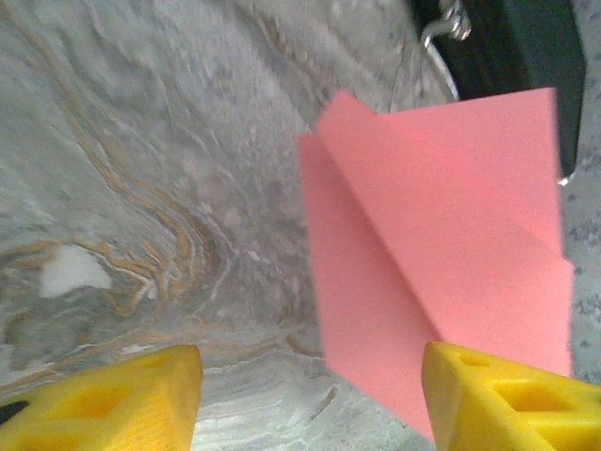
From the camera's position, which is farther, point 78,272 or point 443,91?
point 443,91

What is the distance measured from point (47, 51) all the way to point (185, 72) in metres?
0.052

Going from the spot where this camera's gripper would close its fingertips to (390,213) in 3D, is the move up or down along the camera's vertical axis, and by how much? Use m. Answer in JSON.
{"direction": "up", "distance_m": 0.039}

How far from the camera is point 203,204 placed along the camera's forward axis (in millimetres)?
166

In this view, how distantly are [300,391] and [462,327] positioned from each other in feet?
0.329

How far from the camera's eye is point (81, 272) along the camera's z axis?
13.2 cm

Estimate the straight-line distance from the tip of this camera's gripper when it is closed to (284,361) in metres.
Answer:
0.106

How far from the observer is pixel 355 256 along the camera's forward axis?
5.63 inches

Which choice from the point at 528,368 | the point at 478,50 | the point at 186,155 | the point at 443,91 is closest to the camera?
the point at 528,368

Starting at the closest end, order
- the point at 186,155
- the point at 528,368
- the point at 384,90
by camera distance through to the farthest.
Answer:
the point at 528,368
the point at 186,155
the point at 384,90

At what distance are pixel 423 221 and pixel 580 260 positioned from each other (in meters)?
0.580

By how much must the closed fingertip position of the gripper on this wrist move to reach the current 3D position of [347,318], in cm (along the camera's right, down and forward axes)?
(1.6, 0.3, 5.9)

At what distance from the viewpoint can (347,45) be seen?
241mm

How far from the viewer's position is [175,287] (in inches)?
6.11

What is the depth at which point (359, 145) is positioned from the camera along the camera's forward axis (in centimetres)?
13.1

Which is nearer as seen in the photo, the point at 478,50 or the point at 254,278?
the point at 254,278

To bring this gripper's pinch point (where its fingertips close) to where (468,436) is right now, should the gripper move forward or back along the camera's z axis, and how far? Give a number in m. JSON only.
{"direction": "back", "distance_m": 0.025}

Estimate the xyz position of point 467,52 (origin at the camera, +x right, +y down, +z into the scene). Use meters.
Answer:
(0.131, -0.140, 0.294)

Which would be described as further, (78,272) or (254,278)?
(254,278)

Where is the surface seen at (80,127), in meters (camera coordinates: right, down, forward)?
(-0.083, -0.036, 0.134)

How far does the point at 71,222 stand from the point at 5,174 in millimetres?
24

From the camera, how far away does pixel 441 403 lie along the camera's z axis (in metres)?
0.081

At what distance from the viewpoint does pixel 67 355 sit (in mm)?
128

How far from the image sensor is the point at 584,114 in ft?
1.742

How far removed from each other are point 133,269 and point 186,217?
0.100ft

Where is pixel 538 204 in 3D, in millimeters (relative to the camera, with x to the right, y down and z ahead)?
(86, -8, 135)

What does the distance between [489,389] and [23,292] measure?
13.8 centimetres
